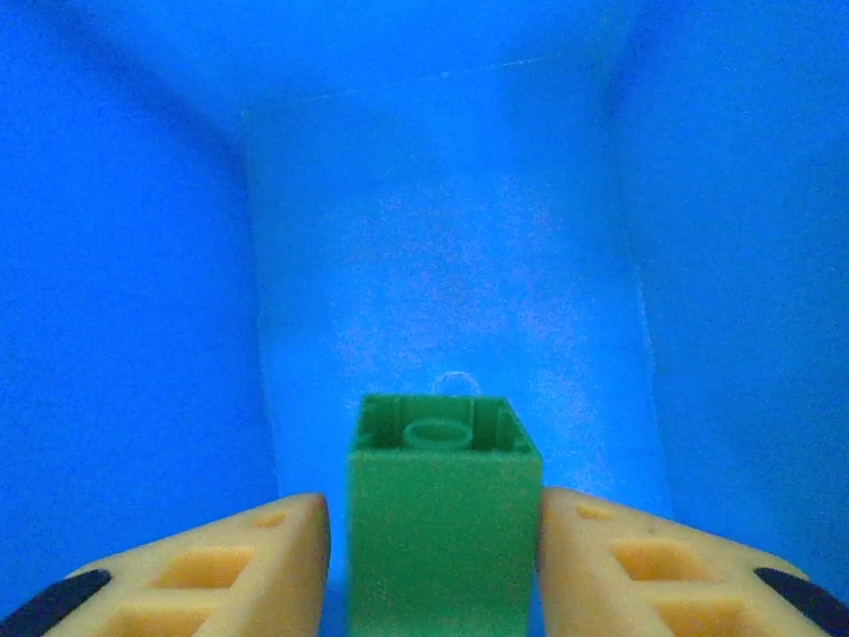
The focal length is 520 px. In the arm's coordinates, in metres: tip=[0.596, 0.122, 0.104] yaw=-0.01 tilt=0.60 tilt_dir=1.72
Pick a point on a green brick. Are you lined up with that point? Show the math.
Green brick: at (443, 467)
Where the gripper would land if it went straight down: (432, 515)
Offset right in the image: about 0.003 m
Offset up in the image: about 0.010 m
Image right, in the arm's axes = (cos(yaw), sin(yaw)) = (cos(-0.01), sin(-0.01)) = (1.000, -0.010)
Image up, in the arm's axes = (-sin(yaw), cos(yaw)) = (0.010, 1.000)
Move = offset right * image right + offset up * image up = 0.003 * (1.000, -0.010) + 0.010 * (0.010, 1.000) = (0.003, 0.010) m
Target = tip + move = (0.596, 0.122) + (0.003, 0.010) = (0.599, 0.132) m
Length of the move = sqrt(0.003^2 + 0.010^2) = 0.010 m
Lined up (within 0.02 m)? 0.010 < 0.02, so yes
